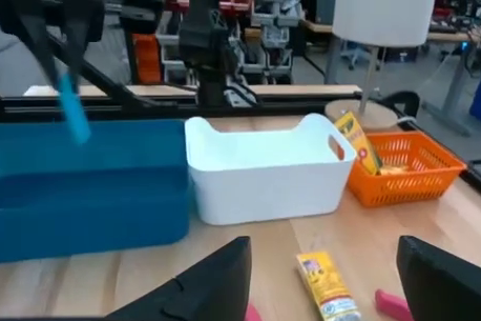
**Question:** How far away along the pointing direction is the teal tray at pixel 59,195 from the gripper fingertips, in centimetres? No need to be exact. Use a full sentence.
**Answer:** The approach-axis offset between the TCP and the teal tray at pixel 59,195 is 29cm.

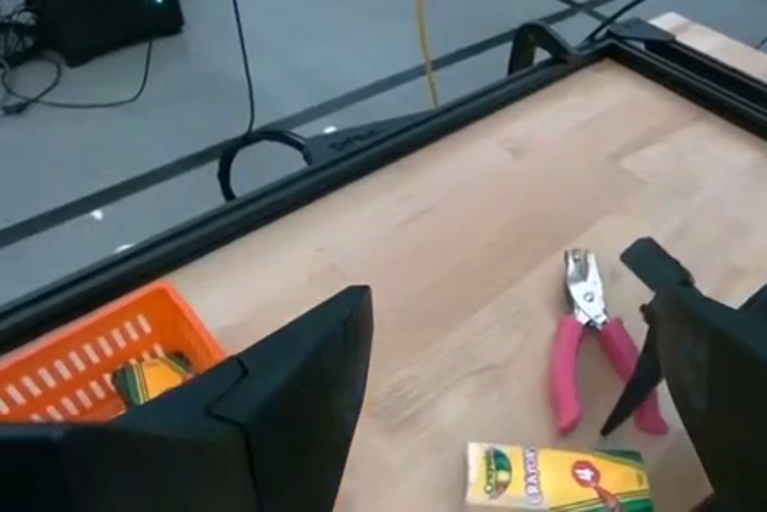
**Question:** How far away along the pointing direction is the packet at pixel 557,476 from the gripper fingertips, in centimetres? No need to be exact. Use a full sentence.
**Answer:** The approach-axis offset between the TCP and the packet at pixel 557,476 is 13cm.

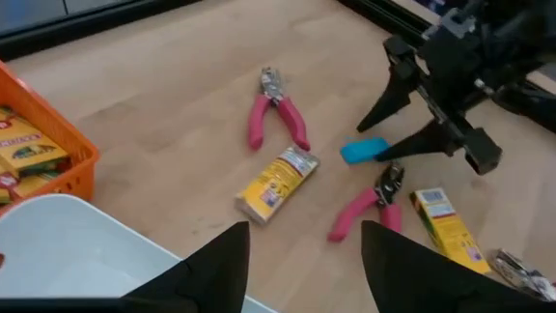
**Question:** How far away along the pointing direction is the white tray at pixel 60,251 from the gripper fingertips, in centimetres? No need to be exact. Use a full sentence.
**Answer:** The approach-axis offset between the TCP and the white tray at pixel 60,251 is 9cm.

